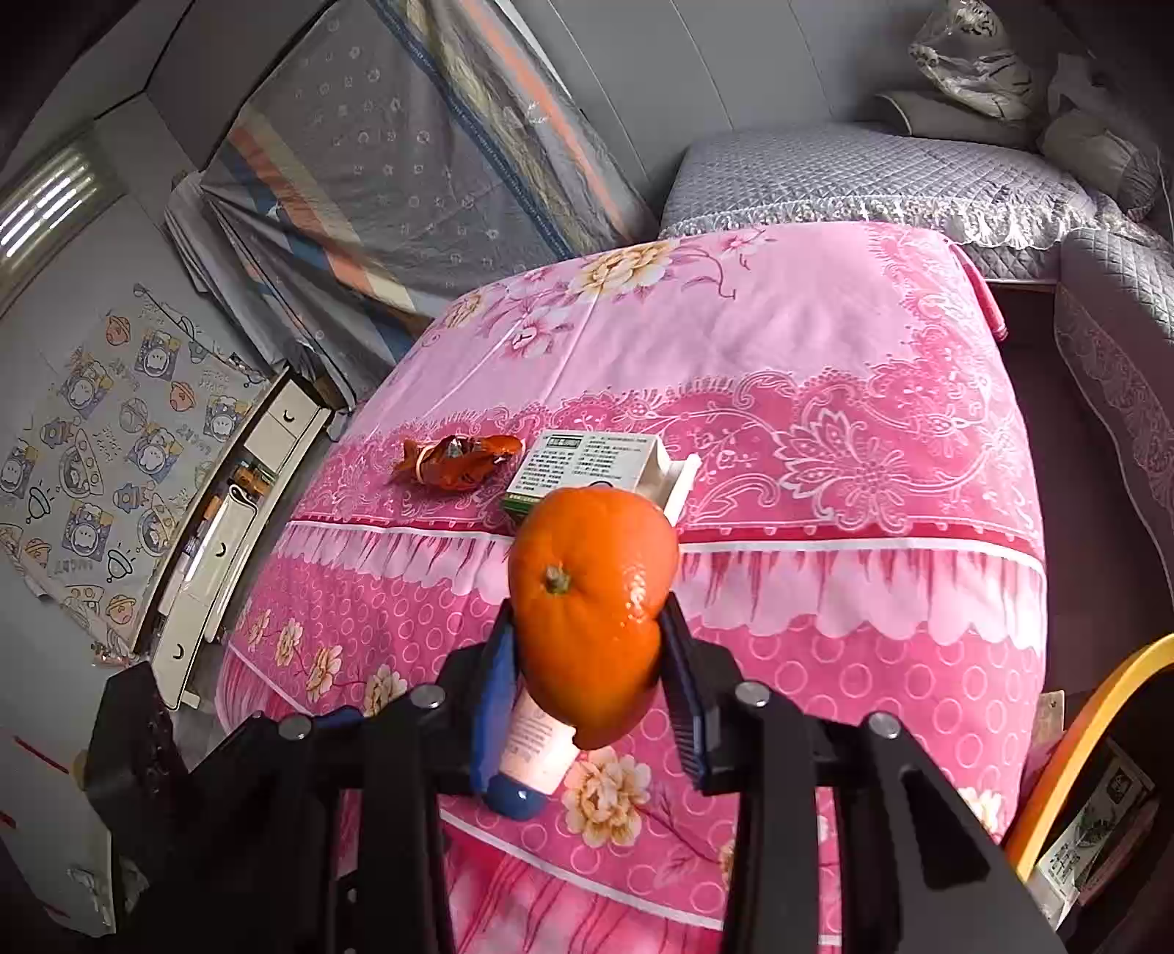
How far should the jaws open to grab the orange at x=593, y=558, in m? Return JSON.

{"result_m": 0.035}

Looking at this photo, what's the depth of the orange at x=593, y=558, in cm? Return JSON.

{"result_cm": 10.3}

